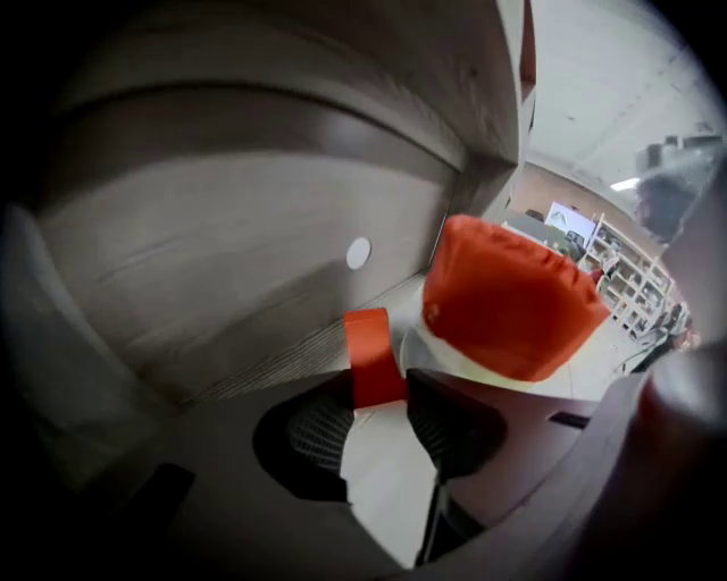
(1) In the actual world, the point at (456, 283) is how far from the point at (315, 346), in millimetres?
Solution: Roughly 210 millimetres in a straight line.
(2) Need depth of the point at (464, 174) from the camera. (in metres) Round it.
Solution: I'd say 0.34 metres.
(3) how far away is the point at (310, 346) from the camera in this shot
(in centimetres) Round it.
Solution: I'd say 24 centimetres.
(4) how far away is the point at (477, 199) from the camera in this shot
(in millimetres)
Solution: Roughly 344 millimetres.
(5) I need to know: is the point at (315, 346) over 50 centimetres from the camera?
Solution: No
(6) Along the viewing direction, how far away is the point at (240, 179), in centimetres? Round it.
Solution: Approximately 9 centimetres.
